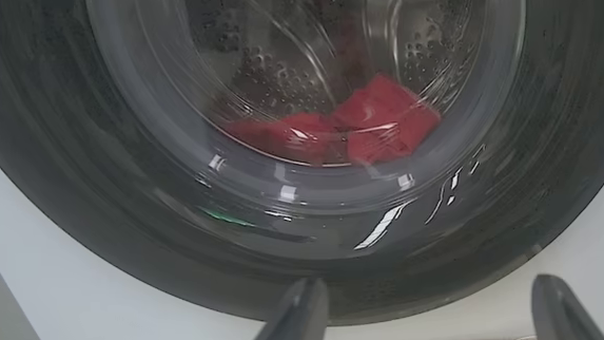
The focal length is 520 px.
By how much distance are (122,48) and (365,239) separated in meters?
0.24

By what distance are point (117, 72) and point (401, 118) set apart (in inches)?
9.20

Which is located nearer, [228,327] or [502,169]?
[502,169]

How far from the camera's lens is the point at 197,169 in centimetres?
47.3

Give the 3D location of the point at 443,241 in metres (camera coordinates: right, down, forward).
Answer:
(0.116, 0.060, 0.417)

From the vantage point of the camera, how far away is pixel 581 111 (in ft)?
1.16

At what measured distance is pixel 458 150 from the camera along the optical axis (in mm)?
435

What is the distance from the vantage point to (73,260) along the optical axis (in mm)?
511

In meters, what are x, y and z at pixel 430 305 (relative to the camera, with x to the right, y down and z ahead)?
(0.113, 0.123, 0.448)

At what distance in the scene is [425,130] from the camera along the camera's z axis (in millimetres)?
474

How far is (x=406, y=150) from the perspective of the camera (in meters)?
0.48

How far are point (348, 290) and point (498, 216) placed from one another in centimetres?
14.5

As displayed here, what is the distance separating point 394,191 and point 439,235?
6.2 cm

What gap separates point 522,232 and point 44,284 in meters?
0.43

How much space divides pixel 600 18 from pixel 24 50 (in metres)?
0.39

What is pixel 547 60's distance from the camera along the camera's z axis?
34.9cm

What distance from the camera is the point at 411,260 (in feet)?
1.40

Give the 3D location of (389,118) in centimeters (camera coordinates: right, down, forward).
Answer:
(8.1, -4.8, 48.6)

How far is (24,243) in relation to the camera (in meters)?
0.51
